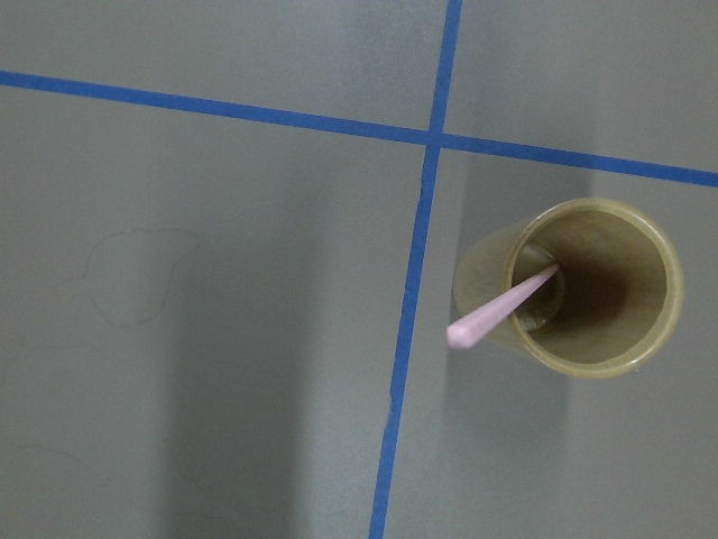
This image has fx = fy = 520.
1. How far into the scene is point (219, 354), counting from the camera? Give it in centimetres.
36
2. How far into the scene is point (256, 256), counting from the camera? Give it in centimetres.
36
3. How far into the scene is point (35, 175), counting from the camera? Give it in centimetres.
37
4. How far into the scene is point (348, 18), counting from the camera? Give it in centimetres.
37
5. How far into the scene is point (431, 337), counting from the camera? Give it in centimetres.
36
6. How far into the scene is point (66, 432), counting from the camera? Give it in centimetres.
36
